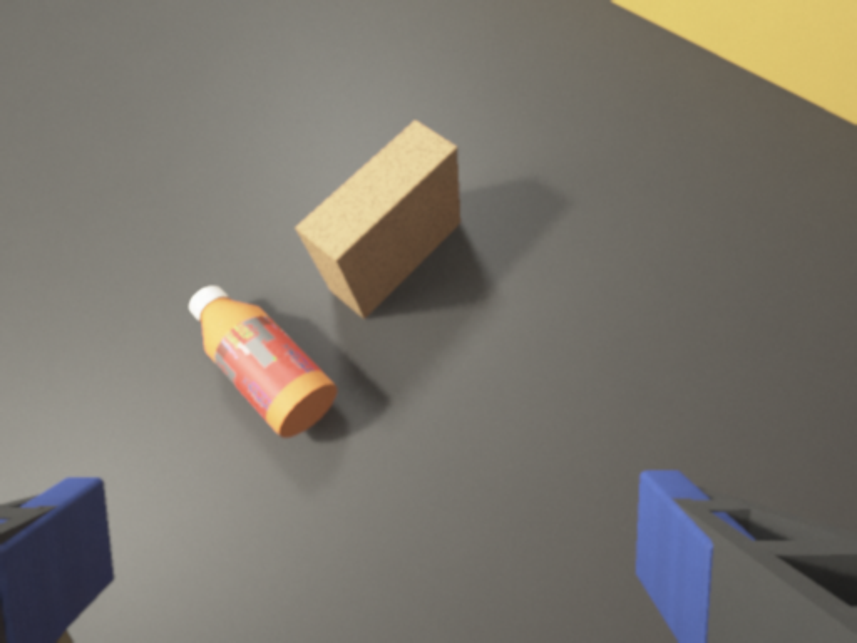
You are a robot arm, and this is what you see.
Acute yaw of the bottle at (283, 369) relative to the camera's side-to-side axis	45 degrees
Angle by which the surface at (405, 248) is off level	90 degrees
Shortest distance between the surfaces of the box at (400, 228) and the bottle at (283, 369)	55 mm
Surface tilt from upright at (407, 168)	90 degrees
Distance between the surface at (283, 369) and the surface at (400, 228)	137 mm
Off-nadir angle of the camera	24 degrees
